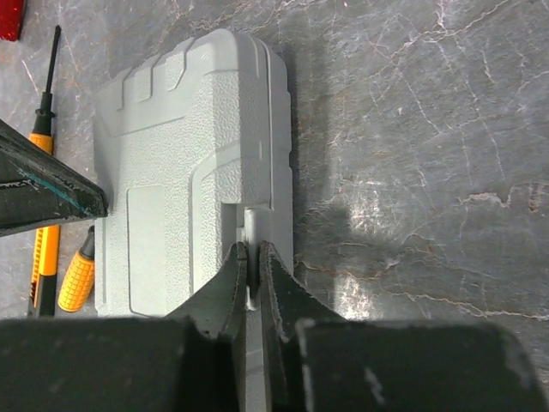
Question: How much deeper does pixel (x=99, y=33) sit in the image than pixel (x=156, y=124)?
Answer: It's 12.8 cm deeper.

